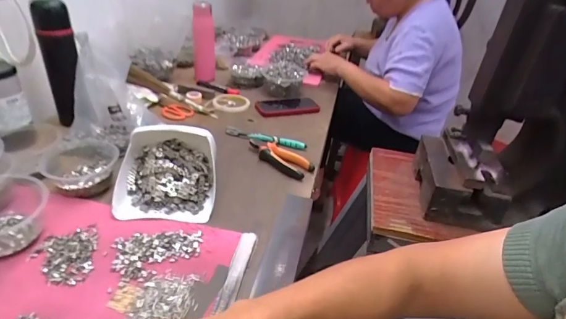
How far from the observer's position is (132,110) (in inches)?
28.17

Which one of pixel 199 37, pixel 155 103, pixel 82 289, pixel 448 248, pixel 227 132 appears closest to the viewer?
pixel 448 248

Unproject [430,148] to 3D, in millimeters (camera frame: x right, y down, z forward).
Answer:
(303, -23, 715)

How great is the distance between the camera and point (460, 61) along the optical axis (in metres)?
1.159

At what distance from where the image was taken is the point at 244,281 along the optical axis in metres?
0.458

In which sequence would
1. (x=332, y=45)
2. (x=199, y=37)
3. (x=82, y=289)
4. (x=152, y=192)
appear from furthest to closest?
(x=332, y=45) → (x=199, y=37) → (x=152, y=192) → (x=82, y=289)

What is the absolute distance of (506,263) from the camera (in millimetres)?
299

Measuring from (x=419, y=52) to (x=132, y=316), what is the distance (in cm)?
102.1

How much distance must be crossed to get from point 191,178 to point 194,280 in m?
0.185

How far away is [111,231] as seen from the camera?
19.50 inches

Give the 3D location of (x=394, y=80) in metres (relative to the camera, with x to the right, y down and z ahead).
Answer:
(0.344, -0.245, 1.080)

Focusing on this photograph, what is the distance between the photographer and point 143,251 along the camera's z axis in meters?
0.467

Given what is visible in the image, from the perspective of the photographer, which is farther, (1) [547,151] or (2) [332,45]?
(2) [332,45]

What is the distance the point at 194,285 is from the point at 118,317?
8.8cm

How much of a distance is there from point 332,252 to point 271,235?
19.50 inches

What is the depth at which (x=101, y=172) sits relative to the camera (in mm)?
587

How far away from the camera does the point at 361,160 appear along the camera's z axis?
4.480ft

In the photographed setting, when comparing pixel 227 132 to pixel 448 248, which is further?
pixel 227 132

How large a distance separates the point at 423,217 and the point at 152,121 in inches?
22.70

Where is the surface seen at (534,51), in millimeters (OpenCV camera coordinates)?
(361, -155, 502)

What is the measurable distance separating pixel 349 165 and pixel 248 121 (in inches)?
25.74

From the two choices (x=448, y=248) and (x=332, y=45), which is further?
(x=332, y=45)

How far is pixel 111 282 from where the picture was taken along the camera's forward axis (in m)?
0.430
